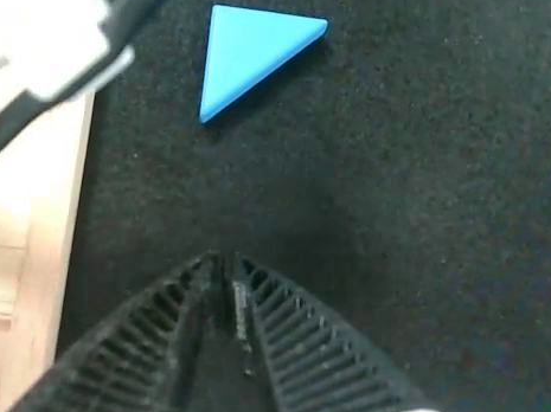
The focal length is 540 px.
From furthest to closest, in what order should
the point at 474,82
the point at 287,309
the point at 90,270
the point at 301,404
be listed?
the point at 474,82
the point at 90,270
the point at 287,309
the point at 301,404

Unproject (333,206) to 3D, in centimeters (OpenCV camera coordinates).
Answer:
(1.7, 0.0, 15.8)

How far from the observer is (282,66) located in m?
0.159

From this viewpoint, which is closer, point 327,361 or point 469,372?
point 327,361

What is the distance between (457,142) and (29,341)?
135 mm

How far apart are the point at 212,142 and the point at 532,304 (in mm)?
106

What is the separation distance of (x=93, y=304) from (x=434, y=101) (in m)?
0.116

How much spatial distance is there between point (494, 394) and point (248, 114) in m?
0.108

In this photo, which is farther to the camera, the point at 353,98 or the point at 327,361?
the point at 353,98

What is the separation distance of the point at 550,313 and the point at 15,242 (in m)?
0.155

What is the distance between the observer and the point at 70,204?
145 millimetres

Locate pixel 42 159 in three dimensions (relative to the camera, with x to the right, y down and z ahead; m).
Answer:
(-0.064, -0.013, 0.145)

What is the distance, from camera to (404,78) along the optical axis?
0.543 feet

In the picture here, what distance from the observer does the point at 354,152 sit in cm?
16.1

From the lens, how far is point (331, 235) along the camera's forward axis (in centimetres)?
15.7

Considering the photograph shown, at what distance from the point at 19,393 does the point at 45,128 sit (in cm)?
7.1

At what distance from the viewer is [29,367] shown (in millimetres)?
141

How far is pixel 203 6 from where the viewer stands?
6.19 inches

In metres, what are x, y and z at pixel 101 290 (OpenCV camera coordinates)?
(-0.047, 0.023, 0.145)

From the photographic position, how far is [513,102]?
0.171 meters

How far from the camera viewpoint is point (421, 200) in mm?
163

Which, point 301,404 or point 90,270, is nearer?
point 301,404

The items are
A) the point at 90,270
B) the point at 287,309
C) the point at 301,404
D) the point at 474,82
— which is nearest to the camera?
the point at 301,404
